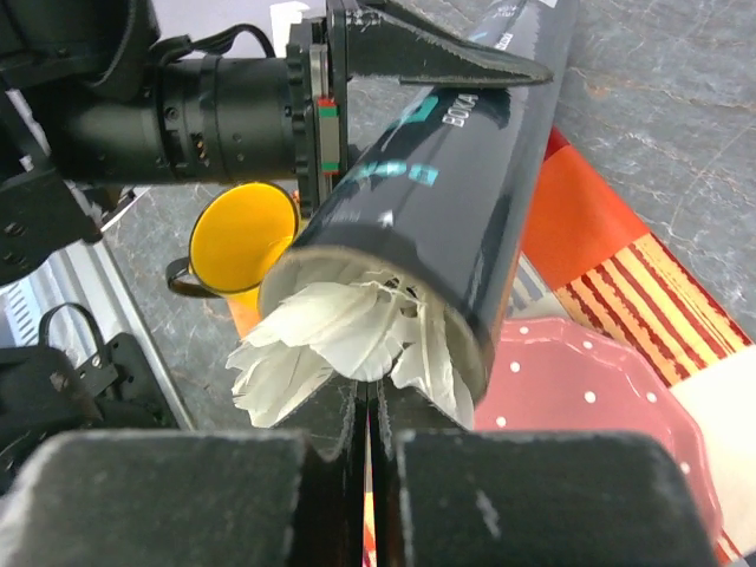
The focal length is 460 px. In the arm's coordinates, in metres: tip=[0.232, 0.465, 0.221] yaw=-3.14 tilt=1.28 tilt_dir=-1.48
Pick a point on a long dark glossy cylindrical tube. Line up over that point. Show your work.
Long dark glossy cylindrical tube: at (434, 201)
Going straight down, the gripper lands at: (369, 348)
Offset right in the image ≈ 0.027 m
Offset up in the image ≈ 0.032 m
Image right, in the arm's axes = (cos(yaw), sin(yaw)) = (cos(-3.14), sin(-3.14)) = (-1.000, -0.002)
Image up, in the arm's axes = (-sin(yaw), cos(yaw)) = (0.002, -1.000)
Move = offset right × image right + offset up × image up = 0.027 × (-1.000, -0.002) + 0.032 × (0.002, -1.000) = (-0.027, -0.032) m
Goal = tip + move = (0.232, 0.465) + (-0.027, -0.032) = (0.205, 0.433) m
Length of the move = √((-0.027)² + (-0.032)²) = 0.042 m
Lined up before the move (within 0.02 m)? 0.042 ≥ 0.02, so no
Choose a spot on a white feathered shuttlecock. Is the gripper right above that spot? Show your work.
White feathered shuttlecock: at (366, 327)
Going straight down, the gripper lands at: (369, 348)
Offset right in the image ≈ 0.009 m
Offset up in the image ≈ -0.004 m
Image right, in the arm's axes = (cos(yaw), sin(yaw)) = (cos(-3.14), sin(-3.14)) = (-1.000, -0.002)
Image up, in the arm's axes = (-sin(yaw), cos(yaw)) = (0.002, -1.000)
Move = offset right × image right + offset up × image up = 0.009 × (-1.000, -0.002) + (-0.004) × (0.002, -1.000) = (-0.009, 0.004) m
Goal = tip + move = (0.232, 0.465) + (-0.009, 0.004) = (0.223, 0.469) m
Length of the move = √((-0.009)² + 0.004²) = 0.010 m
Lined up (within 0.02 m)? 0.010 < 0.02, so yes
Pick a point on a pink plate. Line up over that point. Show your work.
Pink plate: at (562, 377)
Going straight down, the gripper lands at: (369, 348)
Offset right in the image ≈ 0.076 m
Offset up in the image ≈ 0.023 m (measured in the arm's xy plane; from this camera angle, the point appears below the landing spot)
Image right, in the arm's axes = (cos(yaw), sin(yaw)) = (cos(-3.14), sin(-3.14)) = (-1.000, -0.002)
Image up, in the arm's axes = (-sin(yaw), cos(yaw)) = (0.002, -1.000)
Move = offset right × image right + offset up × image up = 0.076 × (-1.000, -0.002) + 0.023 × (0.002, -1.000) = (-0.076, -0.023) m
Goal = tip + move = (0.232, 0.465) + (-0.076, -0.023) = (0.156, 0.442) m
Length of the move = √((-0.076)² + (-0.023)²) = 0.079 m
Lined up before the move (within 0.02 m)? 0.079 ≥ 0.02, so no
